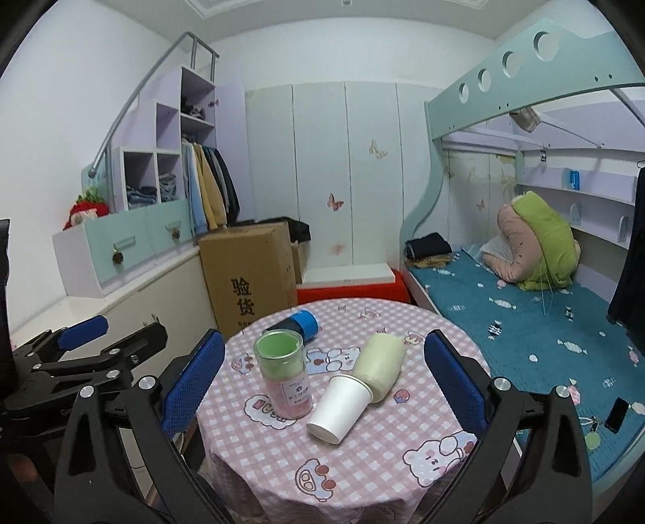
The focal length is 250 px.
Depth of the cream cup at pixel (x=380, y=365) from the viewer?
~34.4 centimetres
Estimate depth: the green-lined cup at pixel (x=284, y=377).
~29.7 centimetres
The white paper cup at pixel (x=340, y=407) is how far from the camera?
~28.5 centimetres
